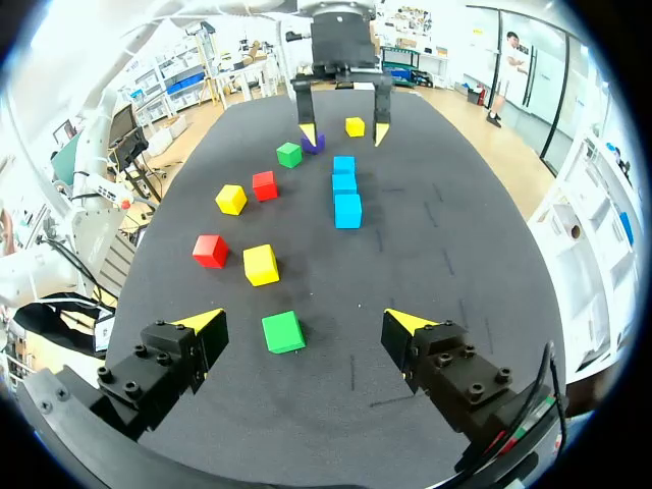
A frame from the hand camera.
what is distance of the green cube at column 282, row 332 to the camera
[1] 16.9 cm
[2] 63.6 cm
[3] 32.8 cm
[4] 123.2 cm
Answer:
[1] 16.9 cm
dist the spot at pixel column 400, row 73 to the green cube at column 282, row 332?
[1] 442.2 cm
[2] 810.2 cm
Answer:
[1] 442.2 cm
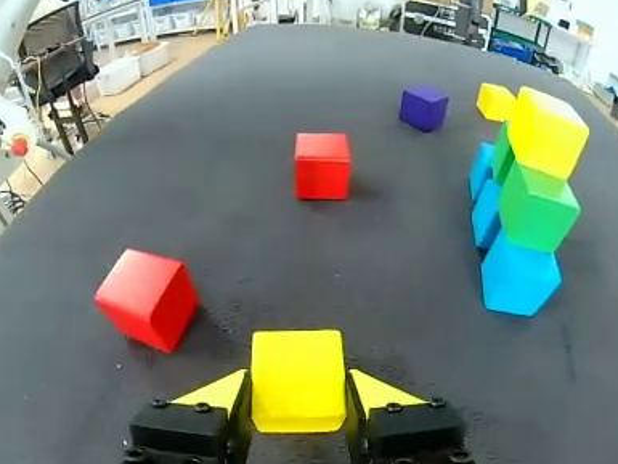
what is distance of the yellow cube at column 297, row 378 to the camera
[1] 19.3 cm
[2] 10.0 cm
Answer:
[2] 10.0 cm
dist the spot at pixel column 491, row 87 to the yellow cube at column 297, row 378?
[1] 58.2 cm
[2] 33.7 cm
Answer:
[2] 33.7 cm
